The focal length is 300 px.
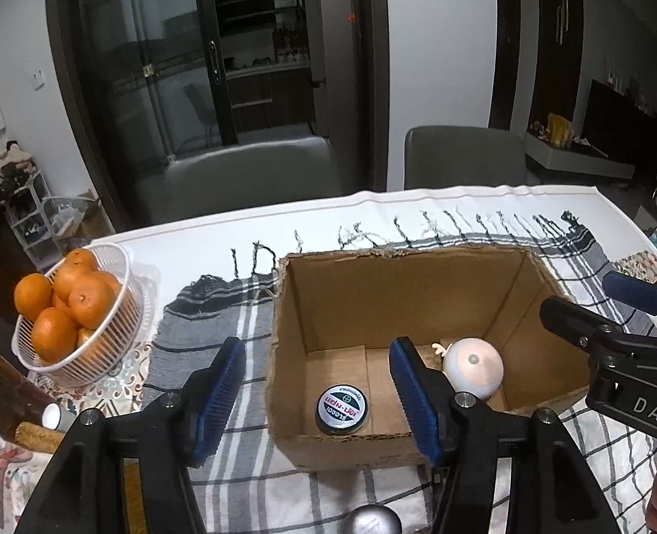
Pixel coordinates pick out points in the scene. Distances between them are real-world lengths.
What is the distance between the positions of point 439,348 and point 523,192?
525 mm

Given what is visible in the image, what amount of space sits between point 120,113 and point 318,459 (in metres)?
1.643

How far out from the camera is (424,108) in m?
1.225

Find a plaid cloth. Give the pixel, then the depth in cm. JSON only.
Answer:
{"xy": [244, 306], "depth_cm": 38.8}

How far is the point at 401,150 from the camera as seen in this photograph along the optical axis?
1.370 m

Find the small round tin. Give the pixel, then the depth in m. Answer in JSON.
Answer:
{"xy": [341, 408], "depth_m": 0.246}

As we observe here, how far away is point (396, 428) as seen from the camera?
0.855 feet

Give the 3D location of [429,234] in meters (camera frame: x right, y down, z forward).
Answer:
(0.173, -0.055, 0.484)

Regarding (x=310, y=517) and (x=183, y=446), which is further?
(x=310, y=517)

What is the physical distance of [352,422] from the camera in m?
0.238

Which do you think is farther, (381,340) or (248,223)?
(248,223)

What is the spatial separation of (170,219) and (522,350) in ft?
2.108

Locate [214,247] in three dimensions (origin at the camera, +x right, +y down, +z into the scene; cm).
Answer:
(-19.8, -3.4, 48.8)

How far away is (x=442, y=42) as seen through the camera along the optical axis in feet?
3.246

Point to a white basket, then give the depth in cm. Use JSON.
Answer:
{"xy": [127, 289], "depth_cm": 33.6}

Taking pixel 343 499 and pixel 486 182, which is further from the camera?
pixel 486 182

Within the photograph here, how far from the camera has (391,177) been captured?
1.474 meters

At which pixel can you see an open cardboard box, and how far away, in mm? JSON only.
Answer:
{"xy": [398, 287], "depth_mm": 259}

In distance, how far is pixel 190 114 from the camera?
1.177 metres

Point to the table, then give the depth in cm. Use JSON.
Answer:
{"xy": [205, 234], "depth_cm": 51.8}

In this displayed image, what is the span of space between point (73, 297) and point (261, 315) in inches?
9.93

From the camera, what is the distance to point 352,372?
304 millimetres
